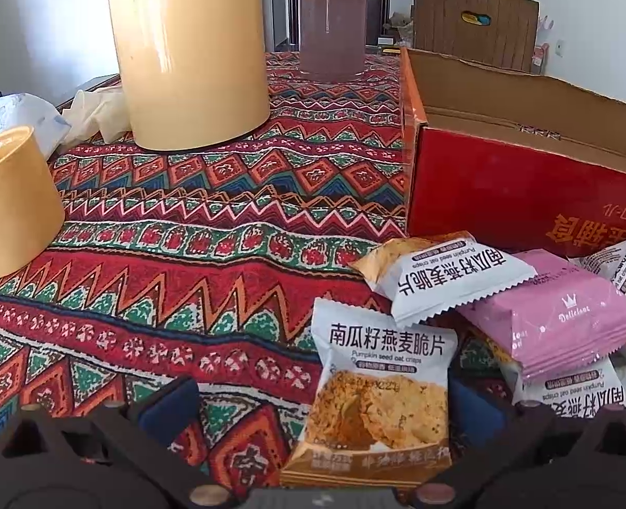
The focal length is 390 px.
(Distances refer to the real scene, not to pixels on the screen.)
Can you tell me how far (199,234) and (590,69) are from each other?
175.0cm

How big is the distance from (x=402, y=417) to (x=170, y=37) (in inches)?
11.82

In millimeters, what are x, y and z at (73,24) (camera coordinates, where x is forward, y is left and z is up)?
(2205, 1868, 1845)

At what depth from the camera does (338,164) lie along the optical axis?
285 millimetres

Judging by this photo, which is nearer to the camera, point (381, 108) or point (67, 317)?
point (67, 317)

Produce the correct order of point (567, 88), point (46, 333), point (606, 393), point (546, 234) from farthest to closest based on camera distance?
point (567, 88), point (546, 234), point (46, 333), point (606, 393)

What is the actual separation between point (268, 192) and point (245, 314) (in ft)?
0.35

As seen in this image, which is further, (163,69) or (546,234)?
(163,69)

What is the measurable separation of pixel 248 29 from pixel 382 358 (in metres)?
0.28

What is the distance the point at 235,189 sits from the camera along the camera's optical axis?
267 millimetres

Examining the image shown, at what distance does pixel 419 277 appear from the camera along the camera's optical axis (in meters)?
0.15

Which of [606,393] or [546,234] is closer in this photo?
[606,393]

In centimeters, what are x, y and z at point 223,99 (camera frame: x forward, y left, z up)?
(30.2, 7.5, 13.1)

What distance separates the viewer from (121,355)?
162 millimetres

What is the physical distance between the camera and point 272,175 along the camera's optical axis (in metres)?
0.27

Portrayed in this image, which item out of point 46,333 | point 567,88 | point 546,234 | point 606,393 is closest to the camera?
point 606,393

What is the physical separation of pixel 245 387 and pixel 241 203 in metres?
0.14

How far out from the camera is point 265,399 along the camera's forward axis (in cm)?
14.4

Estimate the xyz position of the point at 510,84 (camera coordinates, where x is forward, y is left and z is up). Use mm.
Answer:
(337, -201, 181)

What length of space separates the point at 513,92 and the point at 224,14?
0.950 feet

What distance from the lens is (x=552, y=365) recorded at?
0.11 meters

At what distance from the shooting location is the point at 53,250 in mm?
226

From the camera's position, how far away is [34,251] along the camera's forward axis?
218 millimetres
